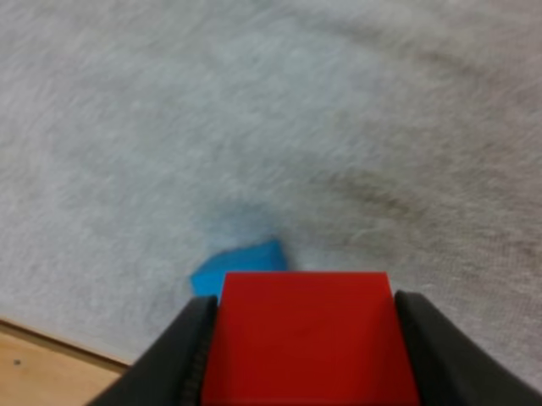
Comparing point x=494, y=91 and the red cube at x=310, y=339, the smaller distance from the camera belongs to the red cube at x=310, y=339.
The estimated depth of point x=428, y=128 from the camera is 26.0 centimeters.
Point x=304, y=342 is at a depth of 10.9 centimeters.
